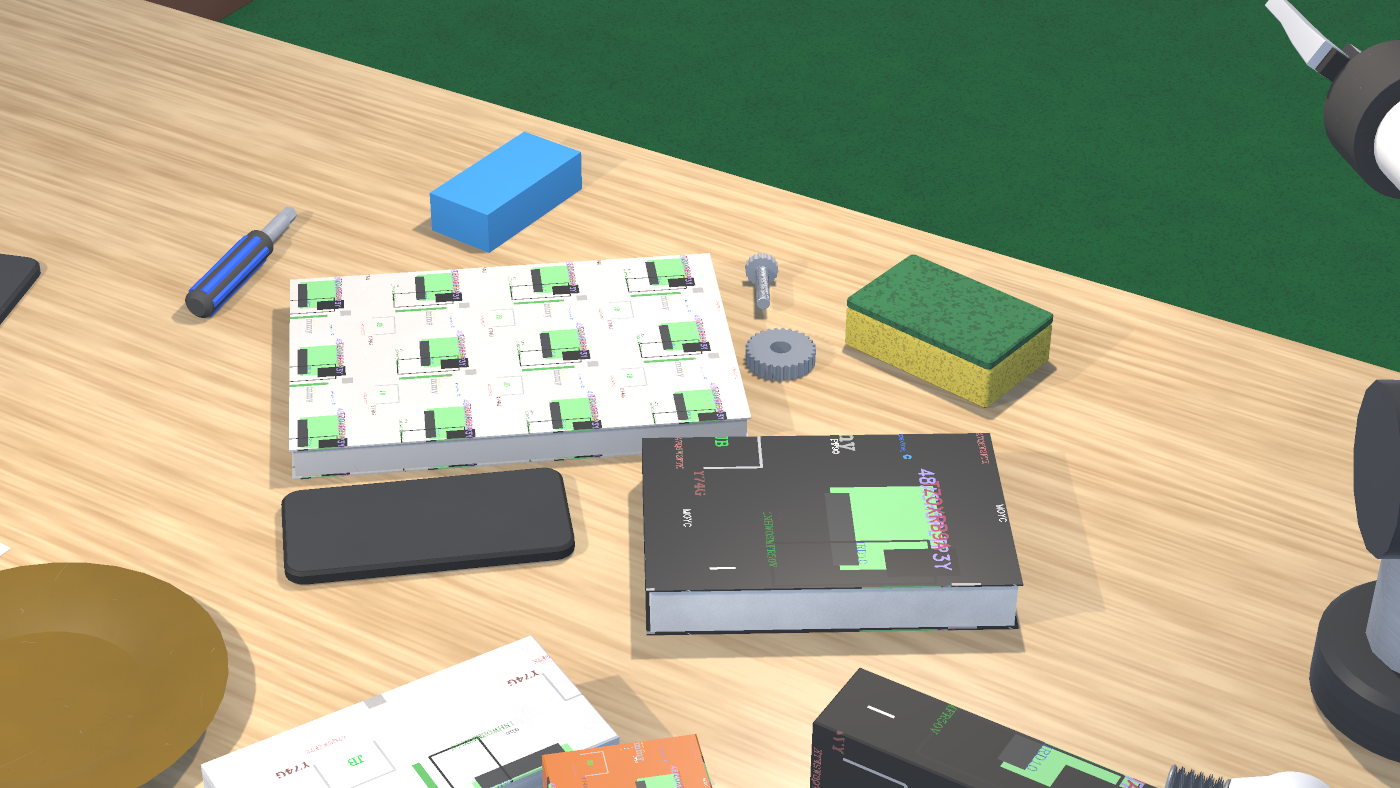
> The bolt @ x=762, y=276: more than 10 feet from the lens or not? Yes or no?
No.
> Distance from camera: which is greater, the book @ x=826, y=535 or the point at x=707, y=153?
point at x=707, y=153
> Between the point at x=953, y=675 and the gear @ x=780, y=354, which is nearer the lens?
point at x=953, y=675
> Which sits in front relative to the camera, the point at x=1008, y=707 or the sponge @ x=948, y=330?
point at x=1008, y=707
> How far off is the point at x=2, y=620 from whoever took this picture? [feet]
3.9
